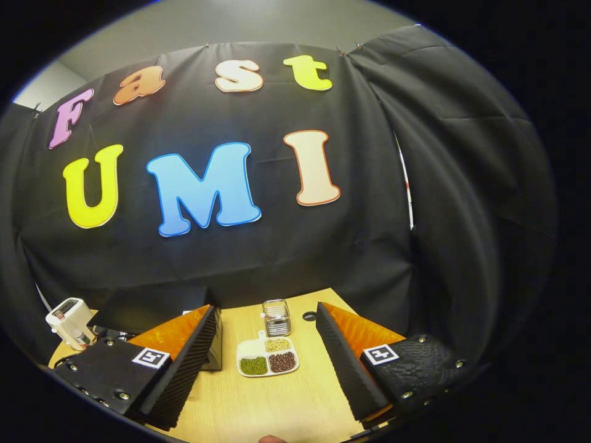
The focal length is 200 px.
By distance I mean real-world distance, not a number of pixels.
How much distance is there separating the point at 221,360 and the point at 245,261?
381 millimetres

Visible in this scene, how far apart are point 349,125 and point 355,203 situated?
37.5cm

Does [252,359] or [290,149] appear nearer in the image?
[252,359]

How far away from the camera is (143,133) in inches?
18.05

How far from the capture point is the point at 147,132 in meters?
0.464

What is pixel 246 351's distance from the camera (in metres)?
0.409

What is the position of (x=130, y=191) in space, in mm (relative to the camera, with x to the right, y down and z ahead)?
(-529, -120, 471)

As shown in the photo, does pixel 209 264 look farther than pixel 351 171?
No

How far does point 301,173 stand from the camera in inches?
26.47

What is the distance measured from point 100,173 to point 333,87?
1034 millimetres

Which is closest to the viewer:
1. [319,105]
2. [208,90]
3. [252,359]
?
[252,359]

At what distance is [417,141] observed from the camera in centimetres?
65.8

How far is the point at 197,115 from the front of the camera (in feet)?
1.726

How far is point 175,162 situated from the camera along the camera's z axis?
520 mm

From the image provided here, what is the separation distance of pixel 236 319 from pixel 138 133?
817 mm

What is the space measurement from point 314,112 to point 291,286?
0.770 m

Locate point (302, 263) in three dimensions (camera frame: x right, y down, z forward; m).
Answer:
(0.029, 0.174, 0.709)

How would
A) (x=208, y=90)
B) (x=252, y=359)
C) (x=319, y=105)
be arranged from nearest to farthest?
(x=252, y=359) < (x=208, y=90) < (x=319, y=105)

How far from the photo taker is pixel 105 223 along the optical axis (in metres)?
0.439

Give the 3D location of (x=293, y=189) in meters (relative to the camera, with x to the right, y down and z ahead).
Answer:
(-0.005, -0.125, 0.668)

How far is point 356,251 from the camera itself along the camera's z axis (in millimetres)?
778

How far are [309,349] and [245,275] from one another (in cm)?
35.8
